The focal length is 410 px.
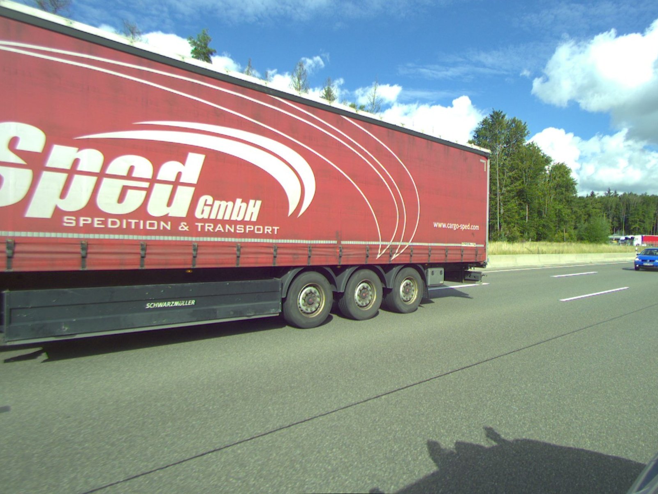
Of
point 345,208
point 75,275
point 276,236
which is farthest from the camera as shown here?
point 345,208

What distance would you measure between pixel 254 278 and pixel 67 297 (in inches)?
103

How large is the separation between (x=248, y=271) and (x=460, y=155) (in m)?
6.01

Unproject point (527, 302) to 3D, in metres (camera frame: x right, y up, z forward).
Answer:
(5.10, -1.38, 10.24)

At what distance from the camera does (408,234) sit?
8646 mm

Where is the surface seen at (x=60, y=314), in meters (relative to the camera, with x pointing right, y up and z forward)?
(-3.25, -0.79, 5.14)

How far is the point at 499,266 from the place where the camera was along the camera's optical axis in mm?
24766

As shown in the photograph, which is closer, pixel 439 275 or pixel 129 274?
pixel 129 274

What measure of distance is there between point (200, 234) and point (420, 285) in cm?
514

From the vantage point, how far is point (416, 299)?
9.10 m

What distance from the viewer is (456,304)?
32.2ft

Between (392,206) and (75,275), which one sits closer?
(75,275)

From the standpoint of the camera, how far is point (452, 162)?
31.5 feet

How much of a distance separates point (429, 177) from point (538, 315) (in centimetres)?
367

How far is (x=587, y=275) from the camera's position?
19.2 meters

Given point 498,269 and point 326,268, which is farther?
point 498,269

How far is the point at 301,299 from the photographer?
737cm

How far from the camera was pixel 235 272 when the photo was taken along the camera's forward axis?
663 centimetres

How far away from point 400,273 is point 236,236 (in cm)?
386

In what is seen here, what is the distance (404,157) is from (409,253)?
1.97m

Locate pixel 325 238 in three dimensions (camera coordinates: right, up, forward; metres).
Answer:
(-0.05, 0.14, 7.30)

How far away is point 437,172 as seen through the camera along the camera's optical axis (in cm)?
925

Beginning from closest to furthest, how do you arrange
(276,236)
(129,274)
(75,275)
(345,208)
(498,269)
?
(75,275) < (129,274) < (276,236) < (345,208) < (498,269)
